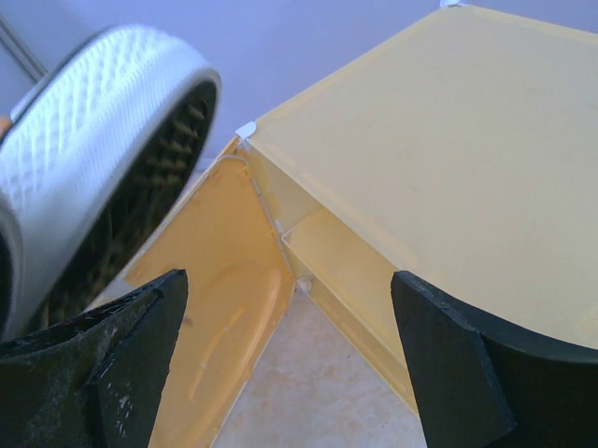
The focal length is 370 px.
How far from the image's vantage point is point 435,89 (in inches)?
14.77

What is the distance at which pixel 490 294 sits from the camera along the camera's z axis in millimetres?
236

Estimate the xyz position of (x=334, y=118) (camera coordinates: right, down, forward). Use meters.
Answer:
(0.037, -0.113, 0.380)

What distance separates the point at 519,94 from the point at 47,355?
40.6cm

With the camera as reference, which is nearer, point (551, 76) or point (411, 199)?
point (411, 199)

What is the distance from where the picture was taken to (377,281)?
0.471m

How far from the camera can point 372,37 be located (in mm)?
606

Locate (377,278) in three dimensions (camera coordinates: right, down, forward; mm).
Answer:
(101, 66, 474)

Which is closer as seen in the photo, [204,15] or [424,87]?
[424,87]

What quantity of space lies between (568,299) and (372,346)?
0.386 m

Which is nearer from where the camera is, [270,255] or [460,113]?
[460,113]

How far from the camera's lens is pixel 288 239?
0.541m

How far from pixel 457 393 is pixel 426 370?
0.86 inches

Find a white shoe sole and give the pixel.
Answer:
(103,149)

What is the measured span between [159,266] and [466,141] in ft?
1.031

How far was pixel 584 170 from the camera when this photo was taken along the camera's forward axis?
0.277 metres

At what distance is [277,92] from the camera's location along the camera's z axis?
2.429ft

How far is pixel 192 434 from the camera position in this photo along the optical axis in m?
0.501
